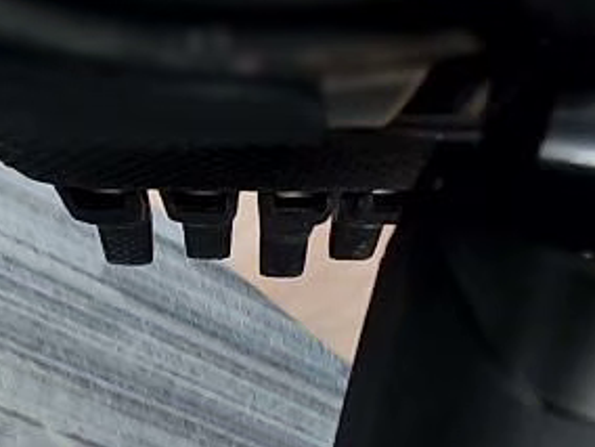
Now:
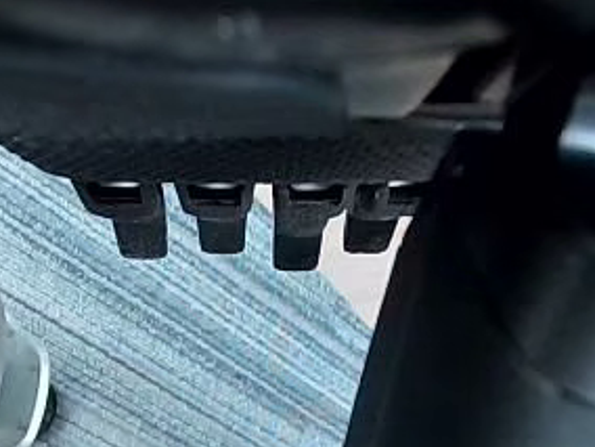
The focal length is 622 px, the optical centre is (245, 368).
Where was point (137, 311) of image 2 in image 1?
[152, 411]
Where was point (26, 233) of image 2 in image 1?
[33, 358]
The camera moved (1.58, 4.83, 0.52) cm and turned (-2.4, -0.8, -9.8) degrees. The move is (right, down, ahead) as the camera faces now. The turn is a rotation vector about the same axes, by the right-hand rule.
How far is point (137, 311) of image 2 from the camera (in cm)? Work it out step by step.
Same point in image 1: (152, 411)
Lens distortion: small
With the camera's turn undone = (152, 411) rotated by (2.4, 0.8, 9.8) degrees = (157, 369)
Disparity in y = 369 - 311 = 58 px
Pixels from centre = 369 - 368 = 1 px
Depth = (focal length * move down - pixels from centre * move ahead) / disparity = (622 * 4.83 - 1 * 0.52) / 58 = (3004.26 - 0.52) / 58 = 3003.74 / 58 = 51.8 cm
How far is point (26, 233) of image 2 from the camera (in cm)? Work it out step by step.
Same point in image 1: (33, 358)
Lens distortion: small
With the camera's turn undone = (33, 358) rotated by (2.4, 0.8, 9.8) degrees = (49, 297)
Disparity in y = 297 - 233 = 64 px
Pixels from centre = 297 - 368 = -71 px
Depth = (focal length * move down - pixels from centre * move ahead) / disparity = (622 * 4.83 - (-71) * 0.52) / 64 = (3004.26 - (-36.92)) / 64 = 3041.18 / 64 = 47.5 cm
